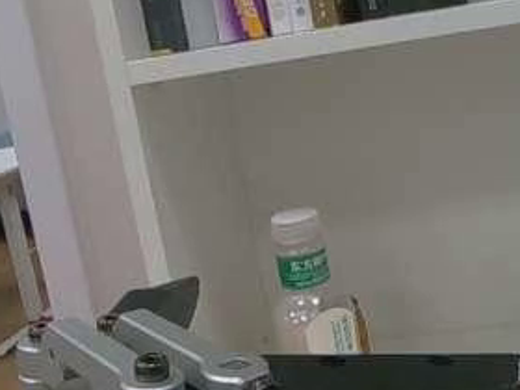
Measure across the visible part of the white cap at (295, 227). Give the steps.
Real size ≈ 3.9 cm
Edge pixels: (272, 227), (320, 227)
Size in pixels = 320 − 272 = 48 px
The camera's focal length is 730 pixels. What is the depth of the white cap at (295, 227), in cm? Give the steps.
Distance from the camera = focal length × real size / size in pixels = 730 × 3.9 / 48 = 59.3 cm
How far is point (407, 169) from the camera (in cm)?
77.6
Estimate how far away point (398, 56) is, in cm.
75.8
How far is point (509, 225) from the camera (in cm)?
77.0
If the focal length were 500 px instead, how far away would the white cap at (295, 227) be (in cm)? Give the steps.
Distance from the camera = focal length × real size / size in pixels = 500 × 3.9 / 48 = 40.6 cm
